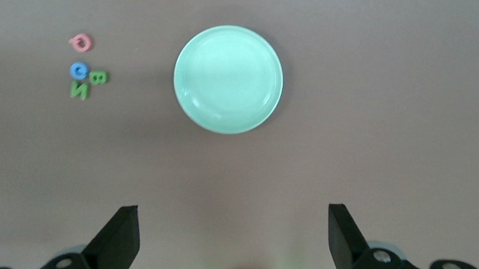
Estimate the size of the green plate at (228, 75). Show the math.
Physical span: about 19.8 cm
Edges: (174, 79), (282, 79)
Apparent span = 282 - 174 = 108 px
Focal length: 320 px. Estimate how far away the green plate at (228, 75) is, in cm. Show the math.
Depth = focal length * physical span / apparent span = 320 * 19.8 / 108 = 58.7 cm
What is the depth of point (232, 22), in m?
0.587
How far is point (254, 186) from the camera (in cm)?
65.3
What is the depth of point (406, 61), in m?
0.587
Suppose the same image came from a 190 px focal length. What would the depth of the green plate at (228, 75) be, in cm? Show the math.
Depth = focal length * physical span / apparent span = 190 * 19.8 / 108 = 34.8 cm
